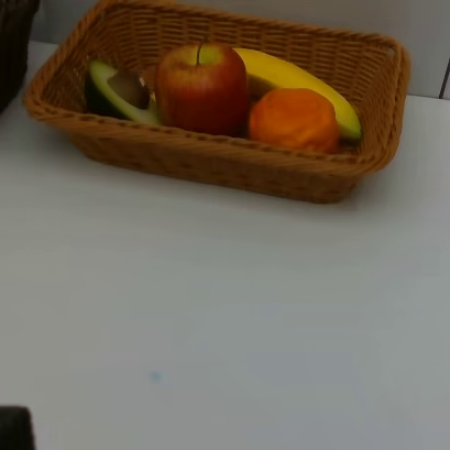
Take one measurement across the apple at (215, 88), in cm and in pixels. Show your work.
Real span ≈ 7.7 cm
Edges: (155, 82), (249, 92)
Span in the image = √((249 - 155)² + (92 - 82)²) = 95 px
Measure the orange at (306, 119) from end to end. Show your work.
Real span ≈ 7.0 cm
Edges: (251, 111), (338, 124)
Span in the image = √((338 - 251)² + (124 - 111)²) = 88 px
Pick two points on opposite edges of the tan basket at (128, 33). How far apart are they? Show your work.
Real span ≈ 29.3 cm
Edges: (41, 70), (401, 127)
Span in the image = √((401 - 41)² + (127 - 70)²) = 364 px
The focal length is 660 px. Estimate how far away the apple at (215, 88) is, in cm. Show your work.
Depth = focal length × real span / span in the image = 660 × 7.7 / 95 = 53.5 cm
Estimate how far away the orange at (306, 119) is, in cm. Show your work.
Depth = focal length × real span / span in the image = 660 × 7.0 / 88 = 52.5 cm
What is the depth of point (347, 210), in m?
0.56
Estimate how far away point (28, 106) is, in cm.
51.4
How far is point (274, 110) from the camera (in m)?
0.53
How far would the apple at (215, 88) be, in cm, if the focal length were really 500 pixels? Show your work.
Depth = focal length × real span / span in the image = 500 × 7.7 / 95 = 40.5 cm
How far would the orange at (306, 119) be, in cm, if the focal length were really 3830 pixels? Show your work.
Depth = focal length × real span / span in the image = 3830 × 7.0 / 88 = 304.7 cm
